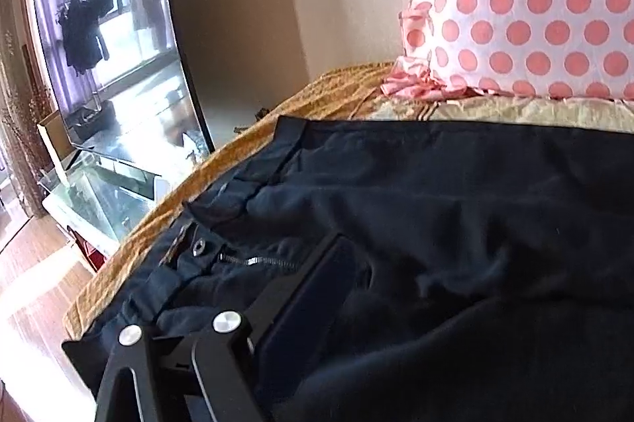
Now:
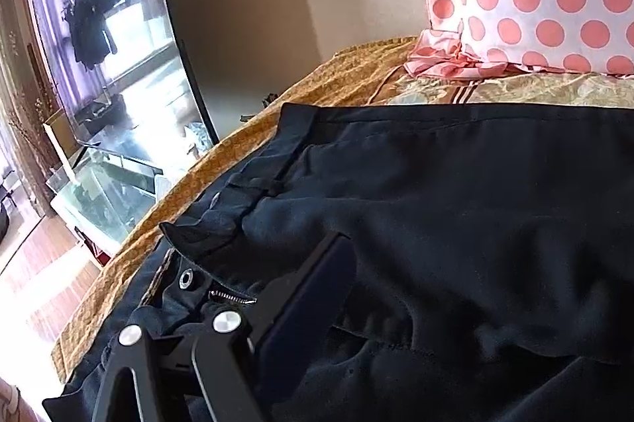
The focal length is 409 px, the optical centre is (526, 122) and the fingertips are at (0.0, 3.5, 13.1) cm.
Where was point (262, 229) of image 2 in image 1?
[263, 207]
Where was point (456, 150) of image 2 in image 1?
[416, 155]
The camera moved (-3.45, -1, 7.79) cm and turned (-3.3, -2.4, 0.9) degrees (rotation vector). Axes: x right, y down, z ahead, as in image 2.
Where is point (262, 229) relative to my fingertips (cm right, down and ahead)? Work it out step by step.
In image 1: (263, 207)
Lens distortion: noticeable, but triangulation still works here
With the camera's turn undone = (263, 207) rotated by (3.3, 2.4, -0.9) degrees = (290, 185)
Shift in y = 185 − 229 = -44 px
Pixels from centre = 185 − 122 = 63 px
Depth = (focal length × move down − pixels from centre × move ahead) / shift = (409 × (-1) − 63 × 7.79) / (-44) = (-409 − 490.77) / (-44) = -899.77 / (-44) = 20.4 cm
Right of the camera ≈ -16.1 cm
Down from the camera ≈ 6.5 cm
From the fingertips = (right, down, depth) − fingertips = (-16.1, 6.5, 20.4) − (0.0, 3.5, 13.1) = (-16.1, 3.0, 7.3) cm
Between the fingers? no
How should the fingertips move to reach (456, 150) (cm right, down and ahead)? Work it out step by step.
In image 1: (416, 155)
Lens distortion: too large to triangulate
Depth by eye ≈ 29.7 cm
Right of the camera = (x − centre x) × depth / focal length = (456 − 526) × 29.7 / 409 = -5.1 cm
Down from the camera = (y − centre y) × depth / focal length = (150 − 122) × 29.7 / 409 = 2.0 cm
From the fingertips = (right, down, depth) − fingertips = (-5.1, 2.0, 29.7) − (0.0, 3.5, 13.1) = (-5.1, -1.5, 16.6) cm
Between the fingers? no
